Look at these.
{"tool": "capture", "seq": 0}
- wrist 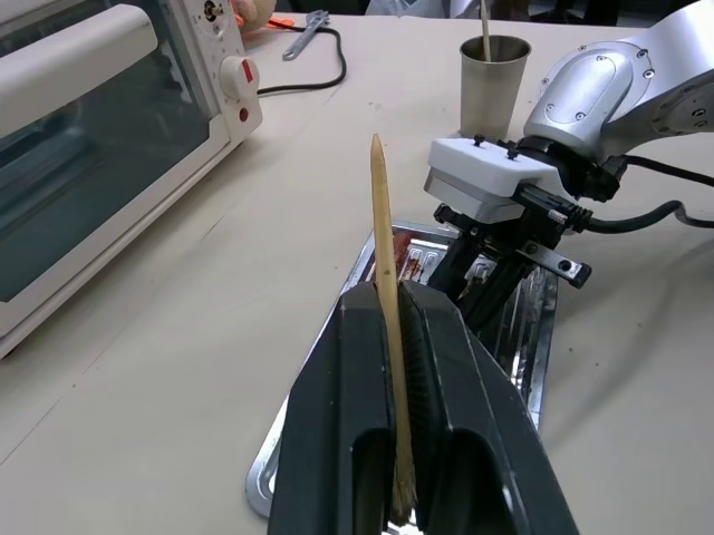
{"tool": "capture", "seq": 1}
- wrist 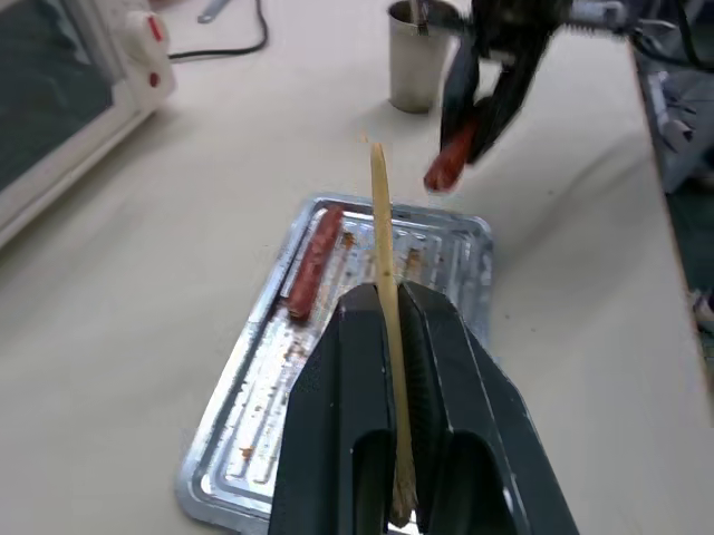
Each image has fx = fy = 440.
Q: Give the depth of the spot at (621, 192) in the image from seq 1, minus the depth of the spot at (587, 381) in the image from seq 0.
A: 3.4 inches.
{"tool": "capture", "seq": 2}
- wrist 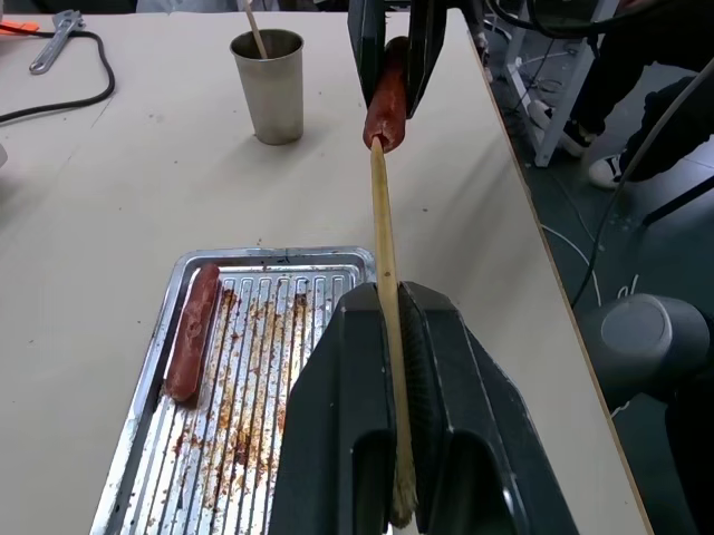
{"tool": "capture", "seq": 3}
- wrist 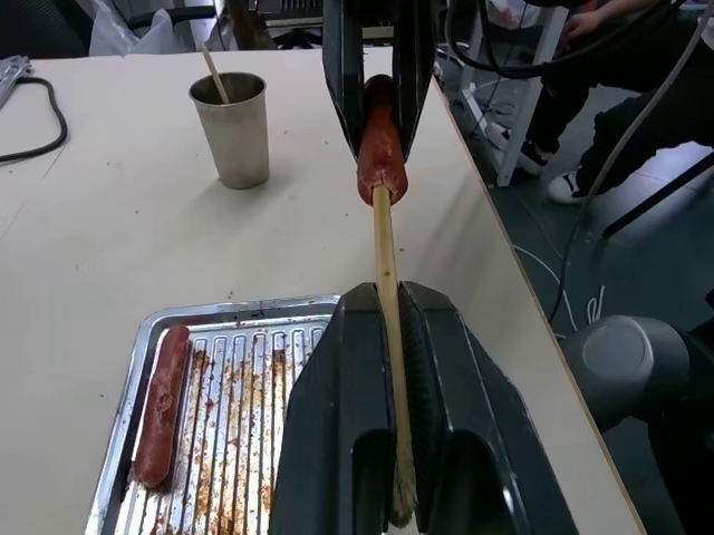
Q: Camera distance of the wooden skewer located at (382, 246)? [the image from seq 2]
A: 3.9 inches.
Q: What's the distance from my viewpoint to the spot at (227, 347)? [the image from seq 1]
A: 10.0 inches.
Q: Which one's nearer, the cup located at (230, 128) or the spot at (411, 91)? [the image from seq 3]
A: The spot at (411, 91).
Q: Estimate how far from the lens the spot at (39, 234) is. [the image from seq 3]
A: 14.1 inches.
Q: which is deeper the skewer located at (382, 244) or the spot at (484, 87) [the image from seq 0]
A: The spot at (484, 87).
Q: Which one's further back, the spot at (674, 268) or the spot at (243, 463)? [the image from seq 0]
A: The spot at (674, 268).
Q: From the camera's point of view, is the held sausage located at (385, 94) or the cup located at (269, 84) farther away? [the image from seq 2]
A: The cup.
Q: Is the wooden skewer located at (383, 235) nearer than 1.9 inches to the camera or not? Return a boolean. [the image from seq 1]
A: False
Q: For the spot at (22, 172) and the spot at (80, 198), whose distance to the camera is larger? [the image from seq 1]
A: The spot at (80, 198).
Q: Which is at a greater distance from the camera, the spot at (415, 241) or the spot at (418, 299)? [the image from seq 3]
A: The spot at (415, 241).
